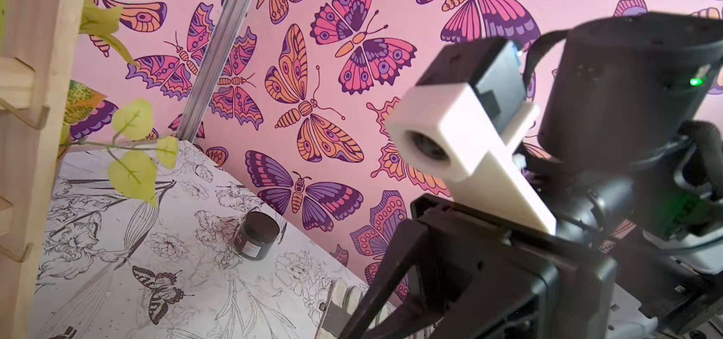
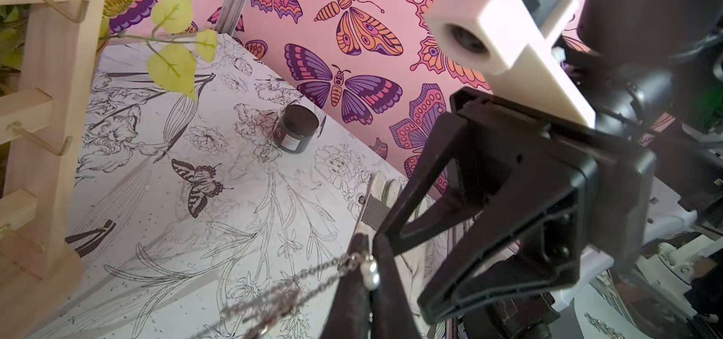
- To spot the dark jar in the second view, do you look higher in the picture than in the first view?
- Yes.
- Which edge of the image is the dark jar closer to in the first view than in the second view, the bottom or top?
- Bottom.
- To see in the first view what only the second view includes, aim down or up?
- Down.
